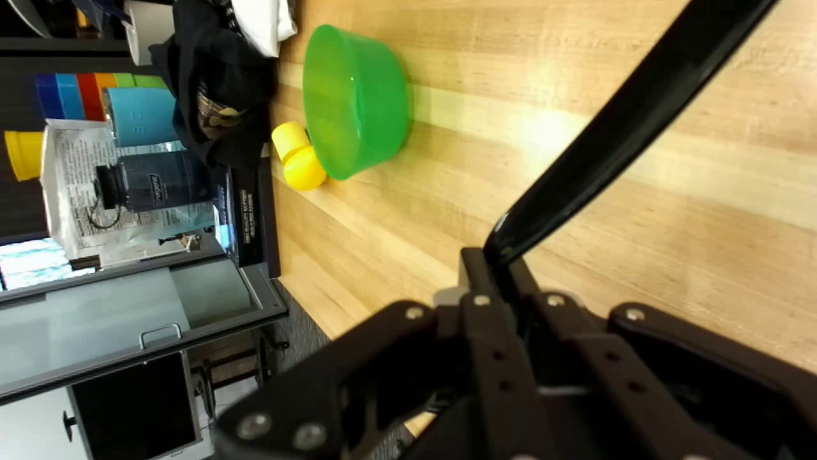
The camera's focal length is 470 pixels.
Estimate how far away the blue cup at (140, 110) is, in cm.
66.4
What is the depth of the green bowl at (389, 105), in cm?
35.1
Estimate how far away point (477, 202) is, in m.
0.328
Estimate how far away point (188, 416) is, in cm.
376.1
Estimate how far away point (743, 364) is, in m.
0.100
